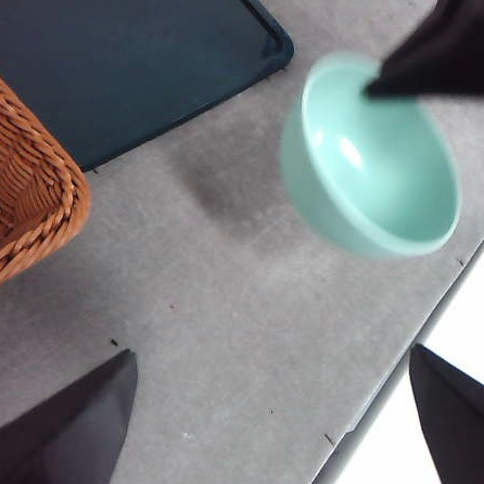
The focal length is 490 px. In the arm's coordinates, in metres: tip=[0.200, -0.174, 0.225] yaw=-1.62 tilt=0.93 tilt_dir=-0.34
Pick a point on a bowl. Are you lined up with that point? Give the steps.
Bowl: pixel (376, 156)
Going straight down, the gripper lands at: (153, 457)
Gap right in the image ≈ 0.122 m
Gap up in the image ≈ 0.192 m
Image right, in the arm's axes = (cos(yaw), sin(yaw)) = (cos(-1.62), sin(-1.62)) = (-0.049, -0.999)
Image up, in the arm's axes = (-sin(yaw), cos(yaw)) = (0.999, -0.049)
Move = gap right × image right + gap up × image up = 0.122 × (-0.049, -0.999) + 0.192 × (0.999, -0.049) = (0.186, -0.131) m
New position = tip + move = (0.200, -0.174) + (0.186, -0.131) = (0.386, -0.305) m
Distance to move = √(0.186² + (-0.131)²) = 0.228 m
Lined up (within 0.02 m)? 0.228 ≥ 0.02, so no
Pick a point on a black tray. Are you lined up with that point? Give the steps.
Black tray: pixel (116, 58)
Going straight down, the gripper lands at: (153, 457)
Gap right in the image ≈ -0.065 m
Gap up in the image ≈ 0.285 m
Image right, in the arm's axes = (cos(yaw), sin(yaw)) = (cos(-1.62), sin(-1.62)) = (-0.049, -0.999)
Image up, in the arm's axes = (-sin(yaw), cos(yaw)) = (0.999, -0.049)
Move = gap right × image right + gap up × image up = -0.065 × (-0.049, -0.999) + 0.285 × (0.999, -0.049) = (0.288, 0.051) m
New position = tip + move = (0.200, -0.174) + (0.288, 0.051) = (0.488, -0.123) m
Distance to move = √(0.288² + 0.051²) = 0.292 m
Lined up (within 0.02 m)? 0.292 ≥ 0.02, so no
